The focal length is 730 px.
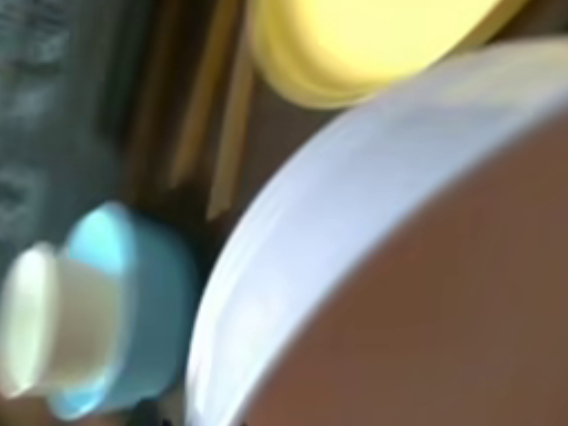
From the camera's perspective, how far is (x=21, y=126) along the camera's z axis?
49.0 centimetres

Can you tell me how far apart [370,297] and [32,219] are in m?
0.429

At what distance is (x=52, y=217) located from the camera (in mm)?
509

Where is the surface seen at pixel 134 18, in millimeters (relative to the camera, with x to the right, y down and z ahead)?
(-112, -145, 529)

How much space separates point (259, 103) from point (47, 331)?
0.523 feet

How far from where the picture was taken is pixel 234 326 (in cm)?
8.8

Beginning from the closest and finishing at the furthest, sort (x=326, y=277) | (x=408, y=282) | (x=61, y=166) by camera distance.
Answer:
(x=326, y=277), (x=408, y=282), (x=61, y=166)

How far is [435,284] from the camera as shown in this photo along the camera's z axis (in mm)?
125

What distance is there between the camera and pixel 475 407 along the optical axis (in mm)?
137

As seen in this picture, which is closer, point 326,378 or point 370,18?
point 326,378

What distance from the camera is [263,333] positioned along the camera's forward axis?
3.09 inches

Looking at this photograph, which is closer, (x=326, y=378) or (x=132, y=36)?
(x=326, y=378)

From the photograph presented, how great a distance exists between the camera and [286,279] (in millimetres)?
83

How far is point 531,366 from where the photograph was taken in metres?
0.138

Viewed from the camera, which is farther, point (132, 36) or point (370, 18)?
point (132, 36)

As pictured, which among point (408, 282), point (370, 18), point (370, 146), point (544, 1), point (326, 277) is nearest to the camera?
point (326, 277)

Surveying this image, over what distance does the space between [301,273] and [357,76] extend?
0.249 m

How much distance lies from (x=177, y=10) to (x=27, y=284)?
9.11 inches

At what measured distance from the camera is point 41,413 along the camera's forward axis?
56.7 centimetres

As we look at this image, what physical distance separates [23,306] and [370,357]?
11.34 inches

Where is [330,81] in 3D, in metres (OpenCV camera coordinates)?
(0.020, -0.059, 0.329)

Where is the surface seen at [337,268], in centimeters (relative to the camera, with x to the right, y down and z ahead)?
(0.5, 0.6, 7.4)

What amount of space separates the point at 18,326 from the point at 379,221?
1.107 feet
